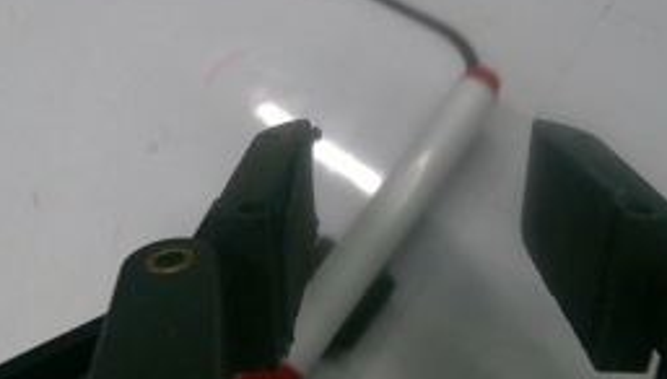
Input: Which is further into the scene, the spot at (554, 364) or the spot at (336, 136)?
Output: spot at (336, 136)
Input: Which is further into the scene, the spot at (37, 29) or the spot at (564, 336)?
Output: spot at (37, 29)
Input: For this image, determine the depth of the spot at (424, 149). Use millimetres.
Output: 128
